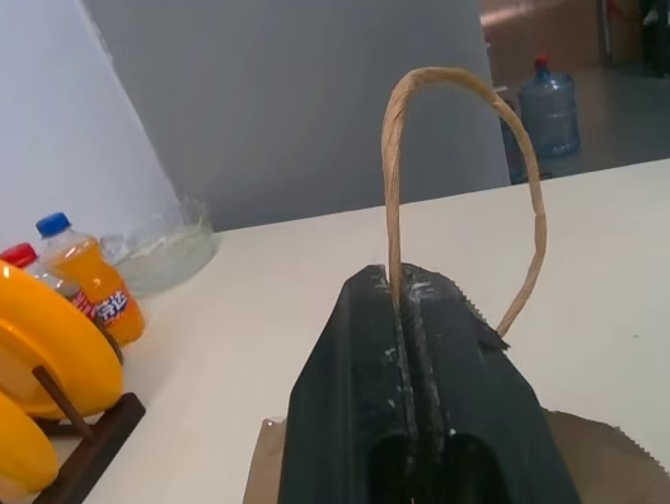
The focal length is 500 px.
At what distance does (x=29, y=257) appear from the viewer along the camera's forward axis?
0.481m

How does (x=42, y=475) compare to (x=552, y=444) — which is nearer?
(x=552, y=444)

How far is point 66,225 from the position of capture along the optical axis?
47.1cm

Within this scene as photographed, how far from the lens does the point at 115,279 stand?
532 millimetres

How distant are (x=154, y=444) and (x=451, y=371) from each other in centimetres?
40.7

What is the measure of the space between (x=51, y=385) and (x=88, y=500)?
0.090 m

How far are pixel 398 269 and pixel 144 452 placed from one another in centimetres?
39.2

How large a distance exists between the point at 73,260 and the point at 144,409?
16.2 centimetres

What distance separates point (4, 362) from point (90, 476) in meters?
0.108

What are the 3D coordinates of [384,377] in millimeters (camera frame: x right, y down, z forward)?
(6, 16, 65)

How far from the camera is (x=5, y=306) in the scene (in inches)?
14.13

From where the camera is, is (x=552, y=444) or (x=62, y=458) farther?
(x=62, y=458)

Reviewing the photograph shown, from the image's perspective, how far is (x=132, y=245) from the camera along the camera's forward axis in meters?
0.735

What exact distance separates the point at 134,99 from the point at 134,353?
0.513 meters

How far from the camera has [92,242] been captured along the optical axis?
51.7cm

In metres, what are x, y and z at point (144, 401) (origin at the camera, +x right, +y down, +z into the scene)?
(-0.171, 0.135, 0.460)

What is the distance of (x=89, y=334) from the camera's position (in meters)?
0.387

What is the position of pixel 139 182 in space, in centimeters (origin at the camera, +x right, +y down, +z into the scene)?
(-32.3, -11.5, 83.4)

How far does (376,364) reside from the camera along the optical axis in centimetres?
6.6

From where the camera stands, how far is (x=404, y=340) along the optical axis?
73mm
